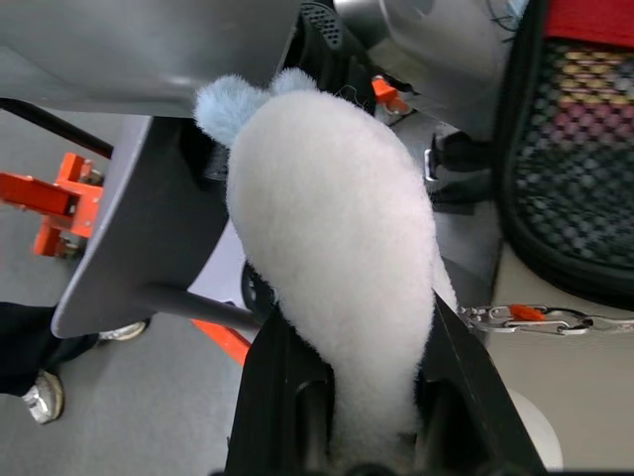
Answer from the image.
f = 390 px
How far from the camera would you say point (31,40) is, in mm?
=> Roughly 124 mm from the viewpoint.
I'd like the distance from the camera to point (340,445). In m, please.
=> Looks like 0.068 m.
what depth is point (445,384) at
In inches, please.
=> 2.5 in, roughly.
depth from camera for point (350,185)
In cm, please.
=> Its depth is about 6.4 cm.
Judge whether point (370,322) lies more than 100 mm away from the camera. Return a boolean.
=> False
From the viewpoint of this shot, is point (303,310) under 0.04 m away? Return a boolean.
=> False
